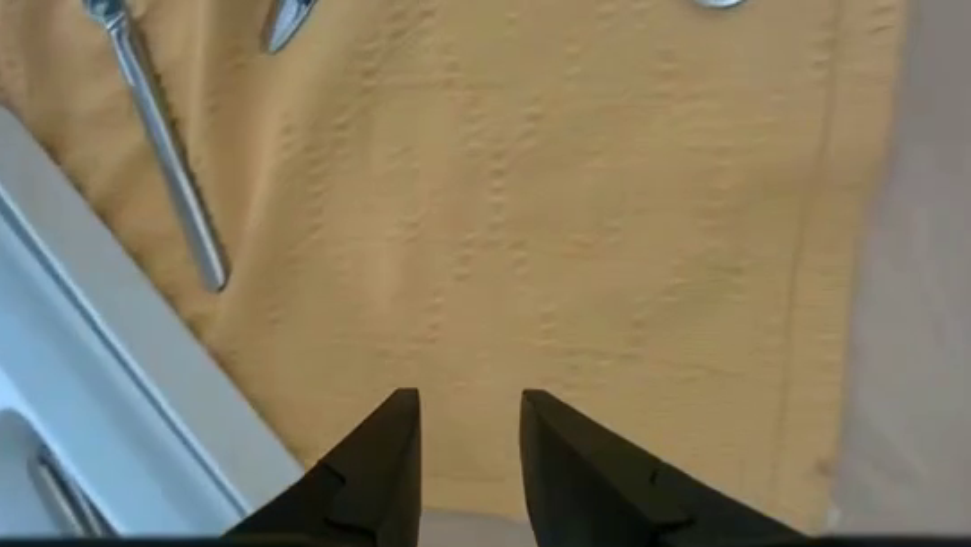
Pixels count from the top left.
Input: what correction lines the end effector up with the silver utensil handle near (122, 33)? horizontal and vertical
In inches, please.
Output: 5.1 left, 3.3 up
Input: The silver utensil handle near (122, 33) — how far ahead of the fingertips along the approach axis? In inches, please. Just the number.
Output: 6.3
